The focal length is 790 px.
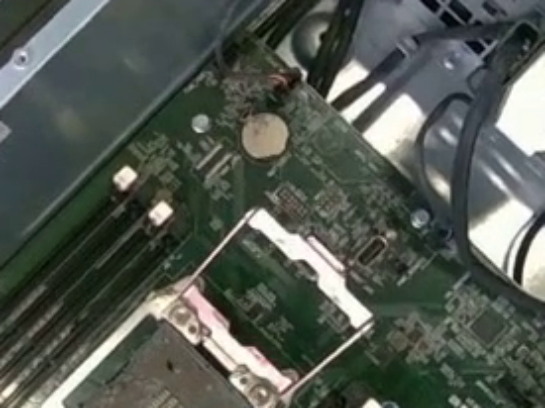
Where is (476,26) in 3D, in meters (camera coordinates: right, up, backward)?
(0.083, 0.072, -0.334)

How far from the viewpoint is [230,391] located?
0.319 m

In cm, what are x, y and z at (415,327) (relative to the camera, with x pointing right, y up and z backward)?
(5.9, -5.2, -33.2)

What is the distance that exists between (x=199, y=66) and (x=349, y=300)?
11.7 cm

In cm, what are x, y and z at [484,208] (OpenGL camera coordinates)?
(9.2, -0.3, -35.3)

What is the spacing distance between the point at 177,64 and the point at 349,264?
0.109 meters

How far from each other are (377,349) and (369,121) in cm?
10.0

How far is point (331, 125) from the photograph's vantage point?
1.120ft

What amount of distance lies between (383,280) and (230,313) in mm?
65

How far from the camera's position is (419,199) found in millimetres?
339

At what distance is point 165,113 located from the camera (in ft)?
1.106

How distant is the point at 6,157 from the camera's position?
0.242m

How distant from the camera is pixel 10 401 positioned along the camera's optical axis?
12.37 inches

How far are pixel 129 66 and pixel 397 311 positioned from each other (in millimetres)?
152

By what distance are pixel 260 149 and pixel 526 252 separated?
121 mm

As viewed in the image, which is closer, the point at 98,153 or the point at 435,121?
the point at 98,153

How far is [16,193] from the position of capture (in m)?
0.276

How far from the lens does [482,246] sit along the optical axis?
0.351 metres

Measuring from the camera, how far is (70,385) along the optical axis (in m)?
0.317
